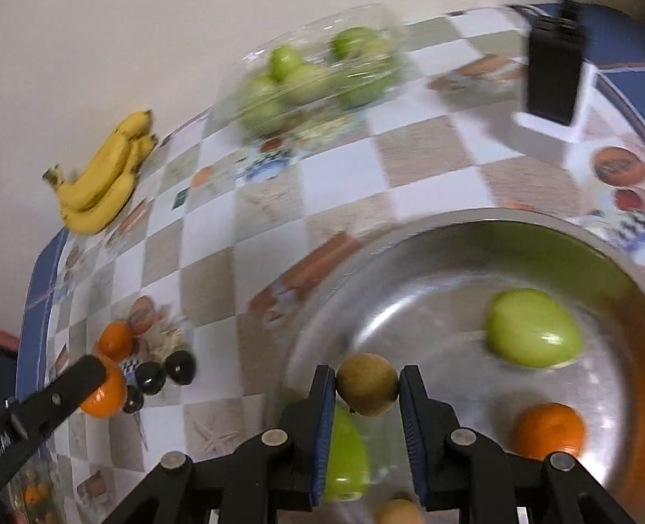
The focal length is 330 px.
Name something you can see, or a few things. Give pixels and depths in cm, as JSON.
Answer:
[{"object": "black box", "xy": [554, 75], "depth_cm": 13.6}]

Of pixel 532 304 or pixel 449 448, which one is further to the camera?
pixel 532 304

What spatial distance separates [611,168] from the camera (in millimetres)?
166

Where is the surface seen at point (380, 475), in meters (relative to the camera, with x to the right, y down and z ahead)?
(0.030, 0.121, 0.158)

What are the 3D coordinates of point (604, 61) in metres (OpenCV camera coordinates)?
(0.277, -0.222, 0.199)

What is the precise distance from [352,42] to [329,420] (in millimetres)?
342

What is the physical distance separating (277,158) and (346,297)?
17.1cm

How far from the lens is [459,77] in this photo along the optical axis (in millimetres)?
254

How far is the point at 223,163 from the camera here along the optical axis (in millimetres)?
334

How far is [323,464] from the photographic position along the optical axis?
75 mm

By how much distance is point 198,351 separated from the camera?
249 millimetres

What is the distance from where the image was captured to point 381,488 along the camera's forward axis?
6.07 inches

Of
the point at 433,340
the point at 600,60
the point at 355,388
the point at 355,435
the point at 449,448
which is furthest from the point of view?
the point at 600,60

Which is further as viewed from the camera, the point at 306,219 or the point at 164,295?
the point at 164,295

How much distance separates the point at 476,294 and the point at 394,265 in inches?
2.03

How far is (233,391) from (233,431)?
29 millimetres

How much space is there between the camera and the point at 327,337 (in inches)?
7.36

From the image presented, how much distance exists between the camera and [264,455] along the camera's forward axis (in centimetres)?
7.0
